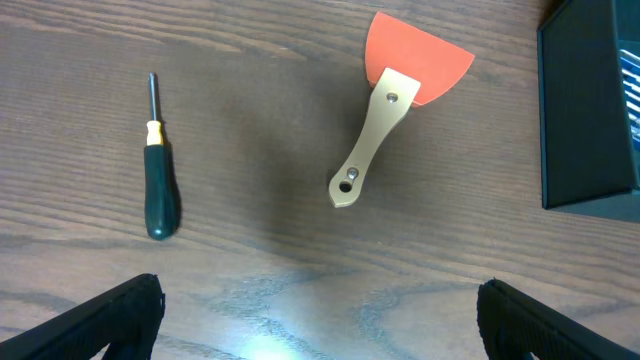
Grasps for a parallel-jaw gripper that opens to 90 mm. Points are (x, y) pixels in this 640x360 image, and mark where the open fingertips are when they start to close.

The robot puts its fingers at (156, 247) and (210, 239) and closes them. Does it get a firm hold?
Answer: No

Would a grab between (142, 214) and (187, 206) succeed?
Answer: Yes

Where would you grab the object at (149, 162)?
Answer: [[138, 183], [187, 176]]

